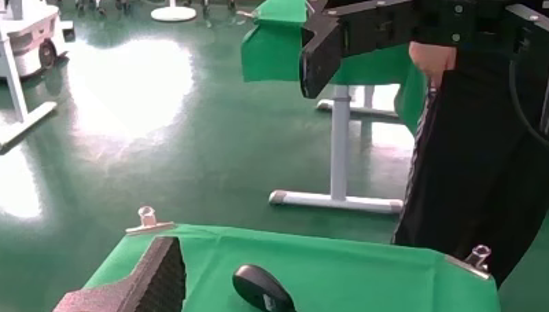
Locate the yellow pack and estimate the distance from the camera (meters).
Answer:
yellow pack not visible
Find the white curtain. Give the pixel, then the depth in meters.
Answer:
can't see any white curtain
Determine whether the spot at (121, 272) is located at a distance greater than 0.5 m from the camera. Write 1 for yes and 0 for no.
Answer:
1
